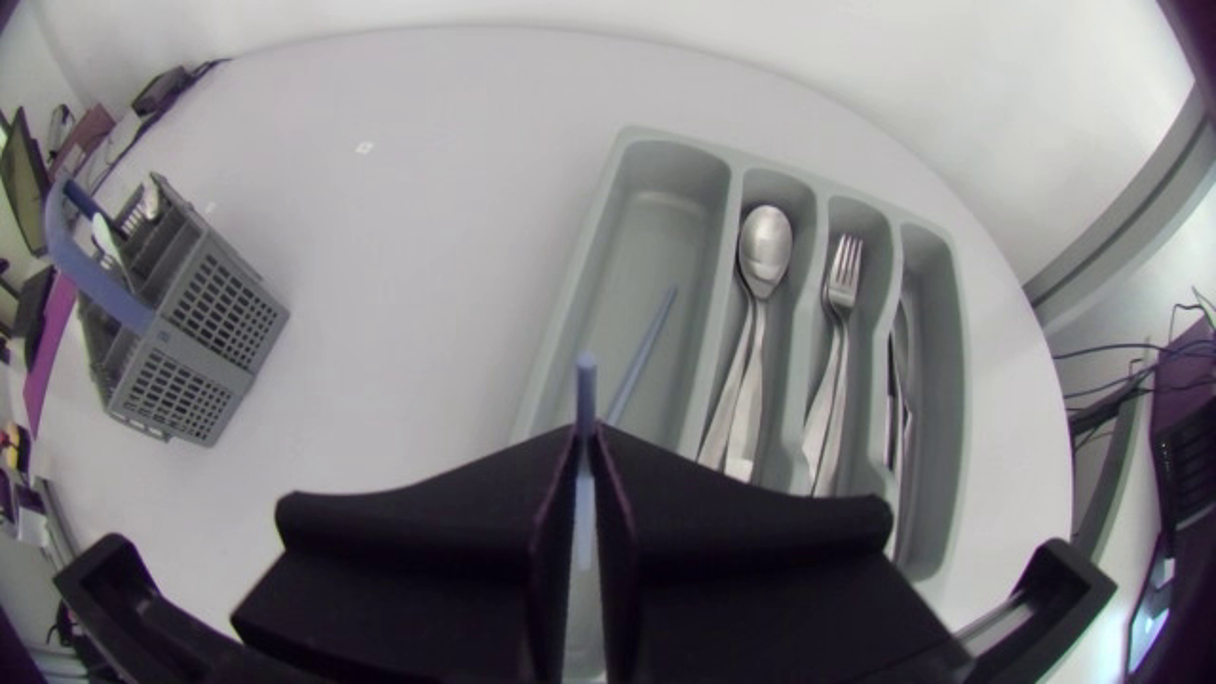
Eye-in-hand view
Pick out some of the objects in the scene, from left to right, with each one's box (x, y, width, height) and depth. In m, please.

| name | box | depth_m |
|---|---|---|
| gray cutlery tray | [511, 127, 456, 453] | 0.325 |
| silver spoon | [726, 205, 66, 278] | 0.287 |
| silver fork | [802, 236, 61, 260] | 0.250 |

